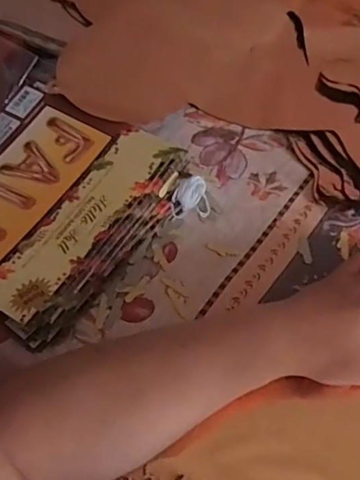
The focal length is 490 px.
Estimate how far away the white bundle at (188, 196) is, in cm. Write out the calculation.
Opposite edges: (198, 175), (198, 215)
Actual span ≈ 3.5 cm
Span in the image = 215 - 175 = 40 px
Depth = focal length * actual span / span in the image = 490 * 3.5 / 40 = 42.9 cm
